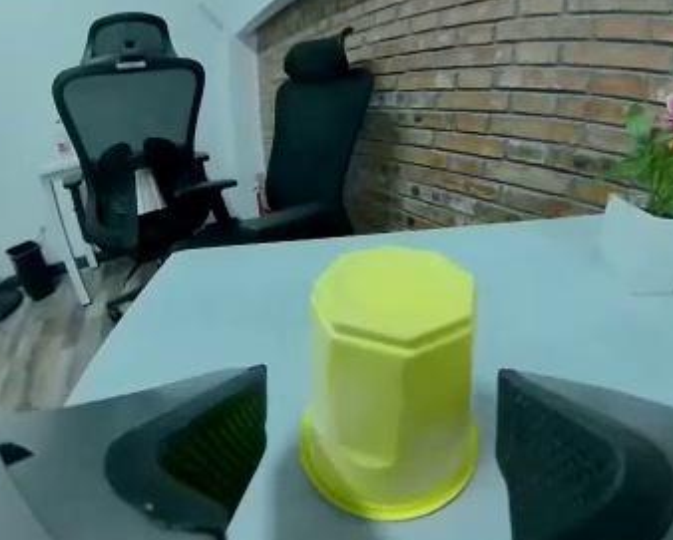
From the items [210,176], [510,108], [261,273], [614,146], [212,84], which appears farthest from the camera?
[210,176]

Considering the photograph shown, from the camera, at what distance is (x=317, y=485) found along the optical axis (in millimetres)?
103

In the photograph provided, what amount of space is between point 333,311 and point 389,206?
1066 millimetres

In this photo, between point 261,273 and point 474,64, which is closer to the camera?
point 261,273

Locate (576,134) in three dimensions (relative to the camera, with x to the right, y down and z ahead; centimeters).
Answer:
(51.3, -28.3, 48.0)

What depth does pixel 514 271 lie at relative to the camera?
22.1cm

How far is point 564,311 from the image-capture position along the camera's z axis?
0.559 ft

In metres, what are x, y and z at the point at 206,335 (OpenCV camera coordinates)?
(-0.082, 0.042, 0.187)

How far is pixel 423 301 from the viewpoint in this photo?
0.249ft

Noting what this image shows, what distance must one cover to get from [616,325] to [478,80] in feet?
2.413

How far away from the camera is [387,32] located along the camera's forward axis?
81.2 centimetres

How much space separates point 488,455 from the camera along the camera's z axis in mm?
105

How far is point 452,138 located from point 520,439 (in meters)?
0.855

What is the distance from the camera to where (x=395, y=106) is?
0.902 metres

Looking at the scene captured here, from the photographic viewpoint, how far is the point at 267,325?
19.3 cm

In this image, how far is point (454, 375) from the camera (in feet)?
0.238

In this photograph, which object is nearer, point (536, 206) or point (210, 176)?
point (536, 206)

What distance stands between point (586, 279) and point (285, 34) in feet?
5.948

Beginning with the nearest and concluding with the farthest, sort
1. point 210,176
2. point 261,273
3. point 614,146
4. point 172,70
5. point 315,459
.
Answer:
point 315,459 < point 261,273 < point 614,146 < point 172,70 < point 210,176

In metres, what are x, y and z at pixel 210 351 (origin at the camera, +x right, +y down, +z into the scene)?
(-0.074, 0.049, 0.174)

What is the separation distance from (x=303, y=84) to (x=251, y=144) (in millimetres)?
1156

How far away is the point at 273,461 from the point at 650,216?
0.881 feet

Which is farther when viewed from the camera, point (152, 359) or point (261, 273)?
point (261, 273)
